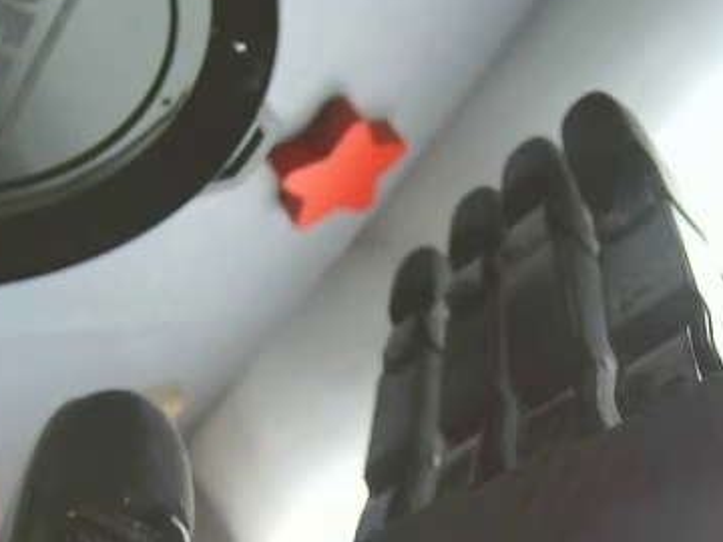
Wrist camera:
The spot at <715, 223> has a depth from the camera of 26.1cm.
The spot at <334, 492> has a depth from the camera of 38.9cm.
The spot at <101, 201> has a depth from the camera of 23.6cm.
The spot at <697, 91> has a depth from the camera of 25.8cm.
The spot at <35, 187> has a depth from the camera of 22.7cm.
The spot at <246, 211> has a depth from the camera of 29.2cm.
